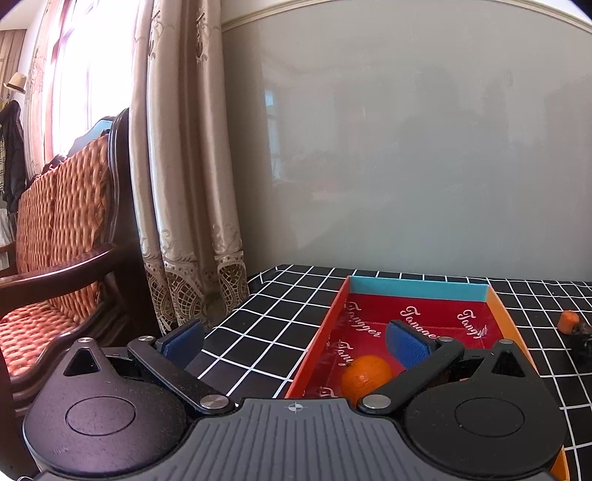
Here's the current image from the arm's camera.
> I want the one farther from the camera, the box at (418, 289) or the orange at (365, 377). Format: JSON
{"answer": "box"}
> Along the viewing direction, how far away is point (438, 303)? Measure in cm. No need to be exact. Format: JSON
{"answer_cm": 28}
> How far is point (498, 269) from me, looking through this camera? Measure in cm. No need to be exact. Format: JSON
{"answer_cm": 41}
